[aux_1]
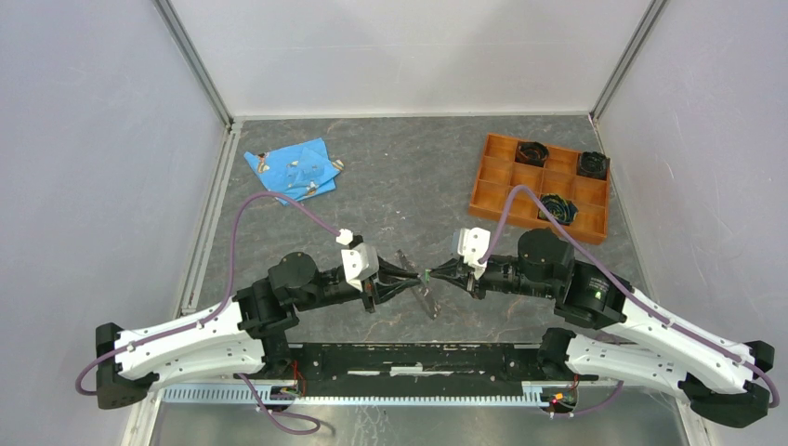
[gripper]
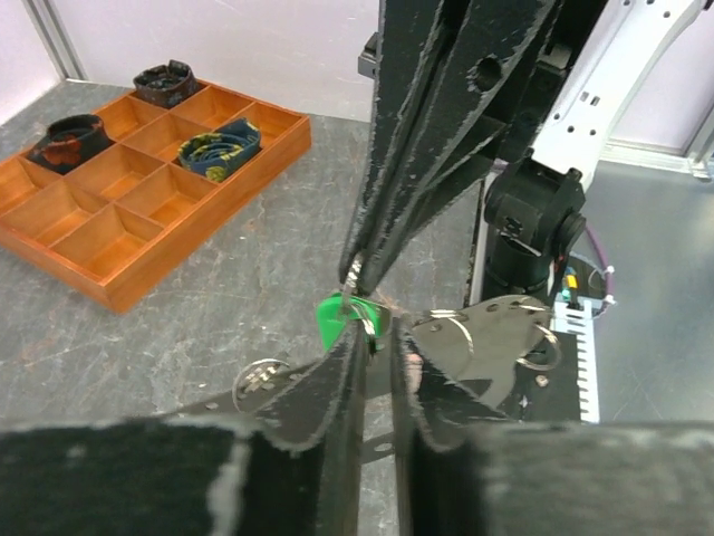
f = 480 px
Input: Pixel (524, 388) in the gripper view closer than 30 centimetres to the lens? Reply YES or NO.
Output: NO
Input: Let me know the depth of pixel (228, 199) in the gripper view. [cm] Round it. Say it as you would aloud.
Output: Fifty-eight centimetres
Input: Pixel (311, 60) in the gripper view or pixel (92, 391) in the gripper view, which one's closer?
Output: Pixel (92, 391) in the gripper view
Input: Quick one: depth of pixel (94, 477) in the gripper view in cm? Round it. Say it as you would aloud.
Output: Three centimetres
